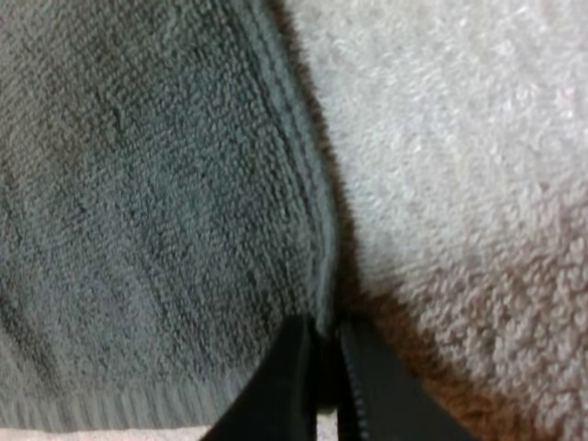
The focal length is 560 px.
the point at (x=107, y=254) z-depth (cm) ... 15.5
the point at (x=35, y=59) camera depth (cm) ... 15.6
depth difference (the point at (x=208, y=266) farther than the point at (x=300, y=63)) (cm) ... 2.2
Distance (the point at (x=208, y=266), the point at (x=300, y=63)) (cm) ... 5.3
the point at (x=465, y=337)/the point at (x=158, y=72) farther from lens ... point at (x=158, y=72)
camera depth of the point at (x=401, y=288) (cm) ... 10.5
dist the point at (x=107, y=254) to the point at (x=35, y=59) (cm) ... 5.8
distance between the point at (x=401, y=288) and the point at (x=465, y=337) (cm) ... 1.5
